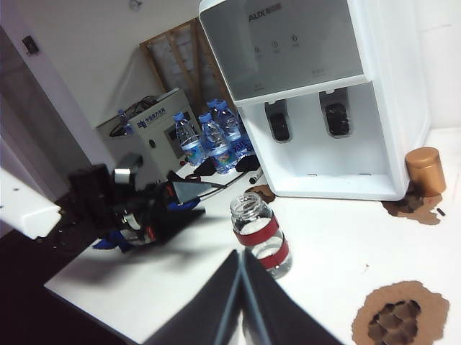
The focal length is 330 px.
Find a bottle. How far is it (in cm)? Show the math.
Location: (188, 136)
Endpoints: (179, 143), (196, 135)
Size in pixels = √((196 - 179)² + (143 - 135)²) = 19 px
Physical size ≈ 5.9 cm
Distance from the camera = focal length × physical size / size in pixels = 330 × 5.9 / 19 = 102.5 cm
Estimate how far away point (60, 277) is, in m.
0.761
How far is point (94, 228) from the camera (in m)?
0.512
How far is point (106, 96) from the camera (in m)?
2.452
